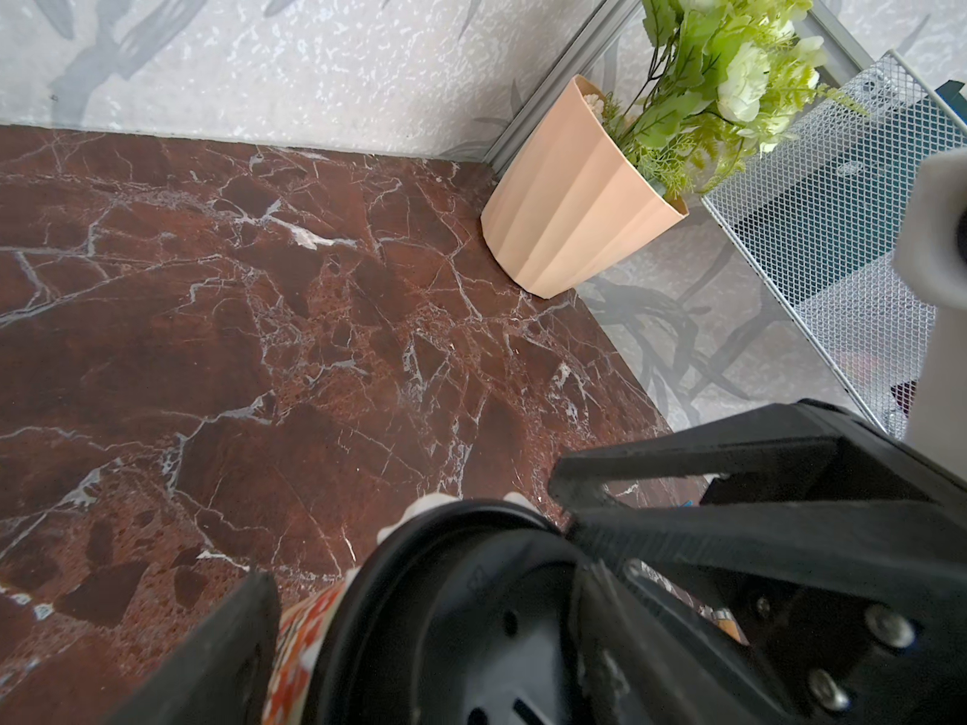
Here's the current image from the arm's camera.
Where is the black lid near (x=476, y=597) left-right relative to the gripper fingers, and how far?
Approximately 1.0 centimetres right.

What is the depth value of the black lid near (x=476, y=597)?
Looks like 8.0 centimetres.

